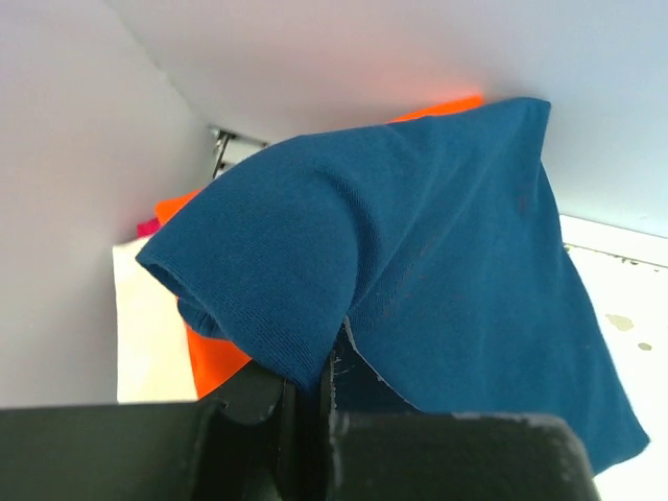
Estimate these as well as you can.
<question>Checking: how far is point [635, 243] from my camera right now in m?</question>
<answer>Its depth is about 0.301 metres.</answer>
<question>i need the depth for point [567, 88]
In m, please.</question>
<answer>Roughly 0.190 metres from the viewpoint.</answer>
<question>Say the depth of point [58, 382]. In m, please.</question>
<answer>I'd say 0.268 metres.</answer>
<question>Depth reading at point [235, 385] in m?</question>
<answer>0.083 metres, roughly.</answer>
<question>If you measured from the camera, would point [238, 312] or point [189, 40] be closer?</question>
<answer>Point [238, 312], by the look of it.</answer>
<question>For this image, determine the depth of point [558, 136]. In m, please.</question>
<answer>Approximately 0.226 metres.</answer>
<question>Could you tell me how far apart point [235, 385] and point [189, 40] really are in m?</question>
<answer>I'd say 0.242 metres.</answer>
